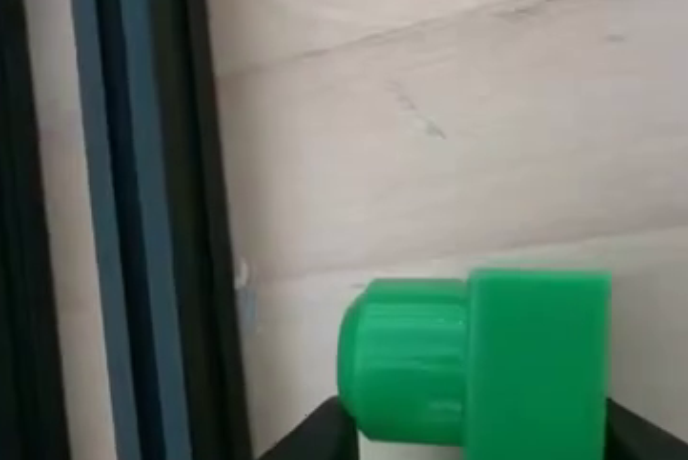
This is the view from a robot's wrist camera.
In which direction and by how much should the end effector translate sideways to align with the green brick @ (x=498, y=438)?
0.003 meters to the right
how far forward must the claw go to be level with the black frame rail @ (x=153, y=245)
0.020 meters
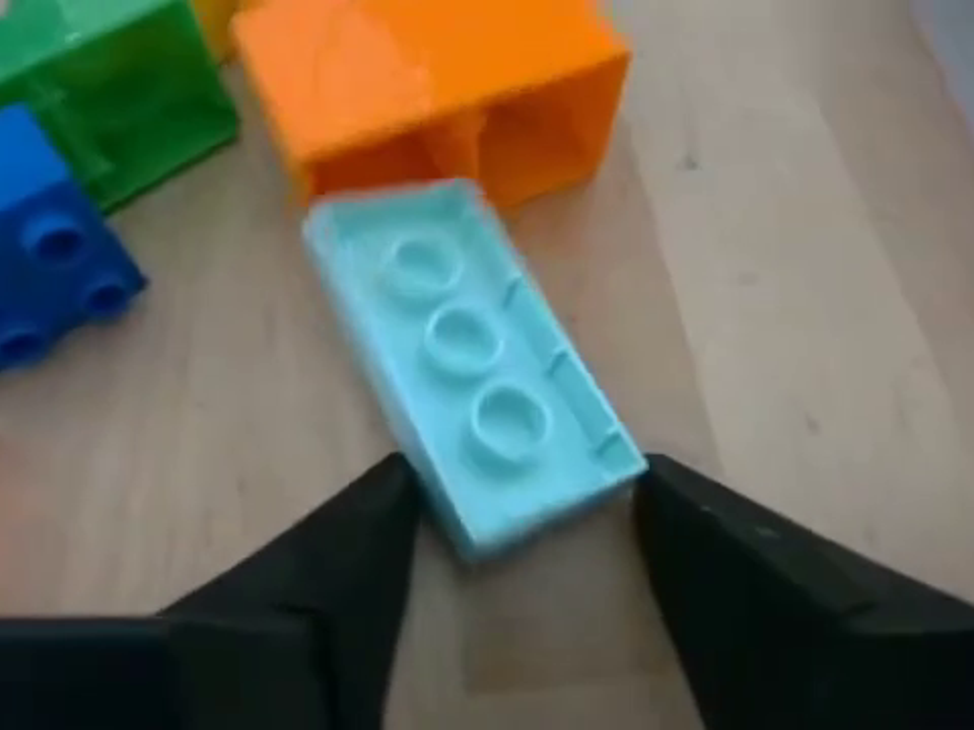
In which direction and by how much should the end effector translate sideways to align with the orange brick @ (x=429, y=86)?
0.015 meters to the left
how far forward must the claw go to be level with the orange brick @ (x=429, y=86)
0.010 meters
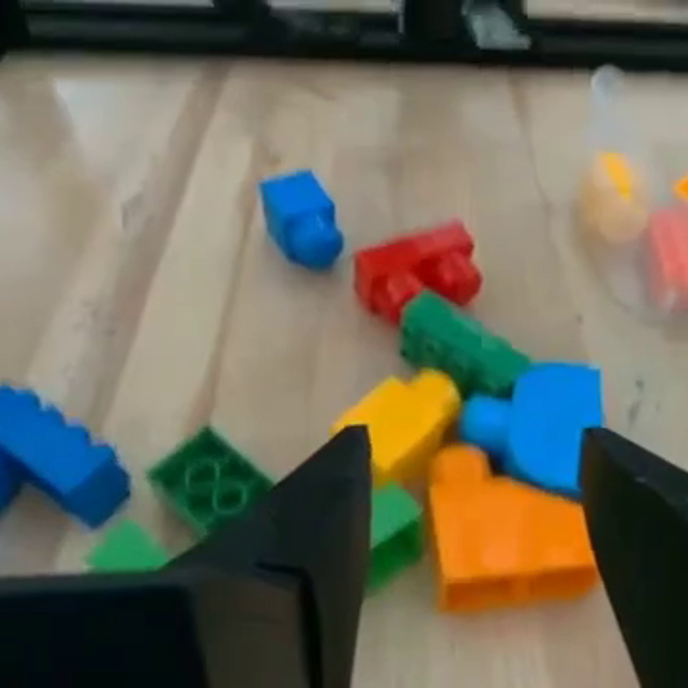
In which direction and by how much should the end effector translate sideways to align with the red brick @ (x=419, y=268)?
0.014 meters to the left
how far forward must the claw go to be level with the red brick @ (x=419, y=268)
0.220 meters
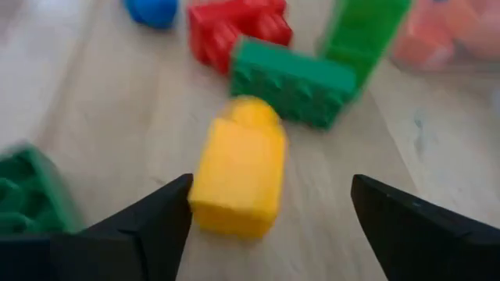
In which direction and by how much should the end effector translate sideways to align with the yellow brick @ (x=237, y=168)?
0.016 meters to the left
